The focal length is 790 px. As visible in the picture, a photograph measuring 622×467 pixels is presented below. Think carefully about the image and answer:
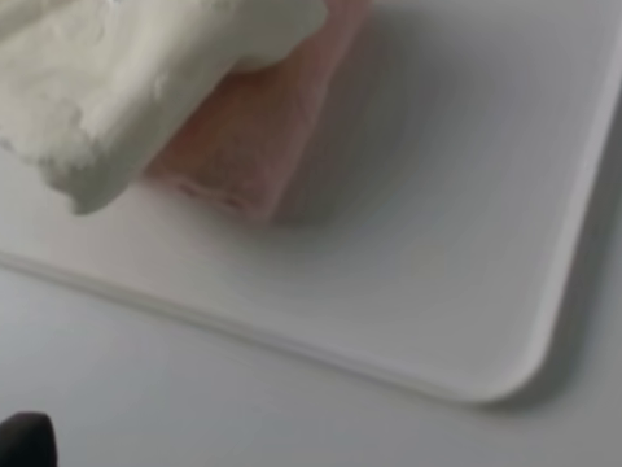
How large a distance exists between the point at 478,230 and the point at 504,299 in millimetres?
35

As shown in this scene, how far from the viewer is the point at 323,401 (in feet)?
1.19

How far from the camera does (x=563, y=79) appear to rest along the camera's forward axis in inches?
15.38

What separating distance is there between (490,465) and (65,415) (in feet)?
0.65

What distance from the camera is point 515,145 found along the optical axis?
1.265ft

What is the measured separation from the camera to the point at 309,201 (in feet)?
1.30

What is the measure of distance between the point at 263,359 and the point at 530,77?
19.2 centimetres

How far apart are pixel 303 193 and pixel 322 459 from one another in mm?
129

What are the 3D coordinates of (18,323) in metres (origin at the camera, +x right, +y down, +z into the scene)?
(-0.143, 0.044, 0.395)

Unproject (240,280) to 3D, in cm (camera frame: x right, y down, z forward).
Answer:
(-3.5, 2.3, 38.9)

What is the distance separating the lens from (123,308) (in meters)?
0.39

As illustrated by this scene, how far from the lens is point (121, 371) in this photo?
14.98 inches

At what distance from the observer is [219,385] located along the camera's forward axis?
1.226 feet

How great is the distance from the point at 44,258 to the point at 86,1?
0.422 ft

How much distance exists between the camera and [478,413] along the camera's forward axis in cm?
35.1

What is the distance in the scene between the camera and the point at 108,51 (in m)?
0.34

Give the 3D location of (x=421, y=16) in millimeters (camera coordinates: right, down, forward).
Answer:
(58, -114, 415)

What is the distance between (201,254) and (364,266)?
0.08 m
